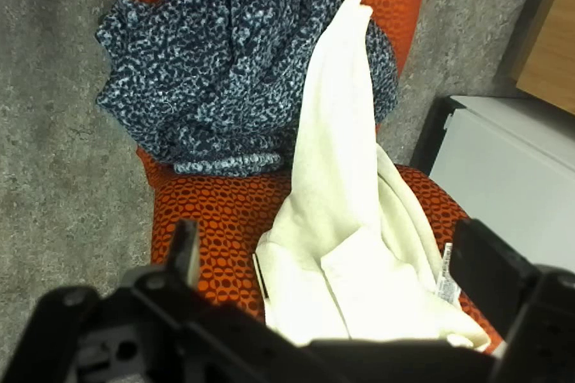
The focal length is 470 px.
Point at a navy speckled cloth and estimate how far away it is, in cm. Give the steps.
Location: (209, 49)
Endpoints: (106, 17), (303, 81)
Size in the image = sqrt((303 - 106)**2 + (81 - 17)**2) = 207 px
Actual size ~ 30.8 cm
Distance from the camera = focal length * actual size / size in the image = 470 * 30.8 / 207 = 69.9 cm
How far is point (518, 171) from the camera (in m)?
1.264
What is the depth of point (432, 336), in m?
0.558
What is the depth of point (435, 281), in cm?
61.2
